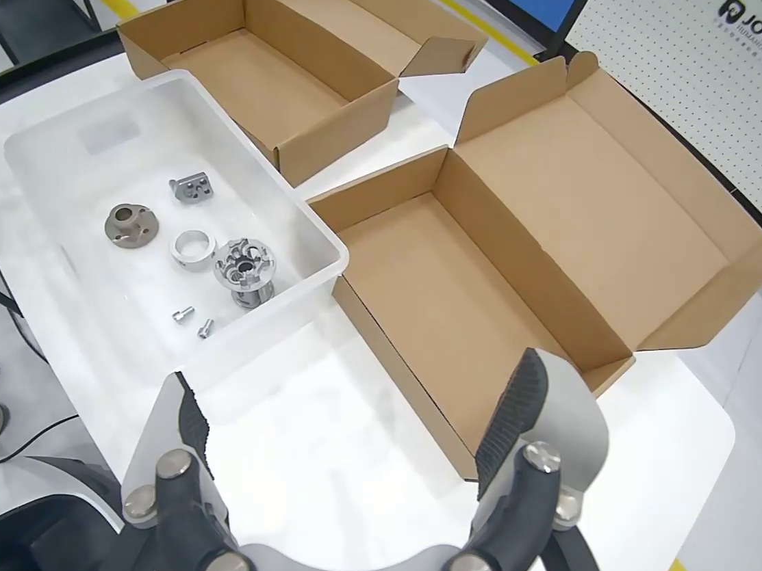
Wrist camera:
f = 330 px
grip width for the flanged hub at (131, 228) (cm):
5.6
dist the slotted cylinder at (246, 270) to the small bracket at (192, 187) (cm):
15.8
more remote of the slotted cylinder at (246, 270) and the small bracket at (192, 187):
small bracket
